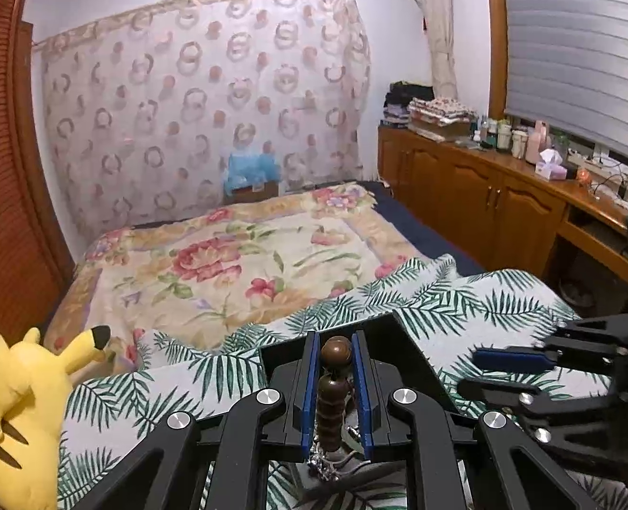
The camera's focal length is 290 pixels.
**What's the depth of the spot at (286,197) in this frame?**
139.0 cm.

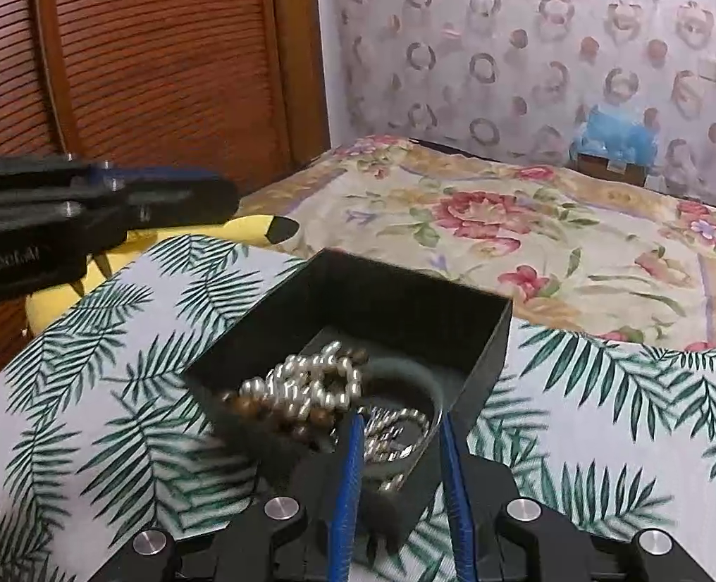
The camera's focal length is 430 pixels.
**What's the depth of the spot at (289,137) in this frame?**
138.8 cm.

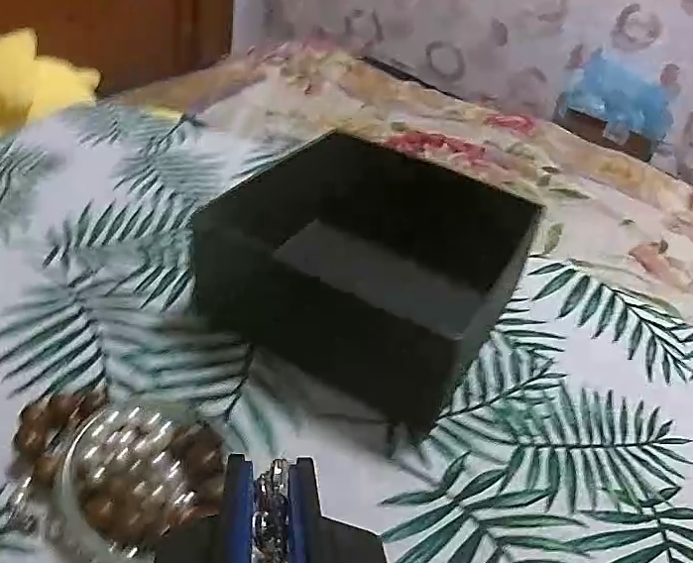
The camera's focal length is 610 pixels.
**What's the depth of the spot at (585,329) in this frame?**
32.2 cm.

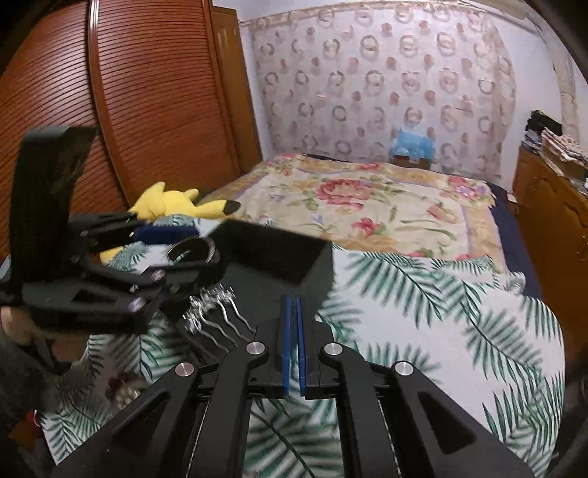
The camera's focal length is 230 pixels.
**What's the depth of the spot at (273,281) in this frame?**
23.9 cm.

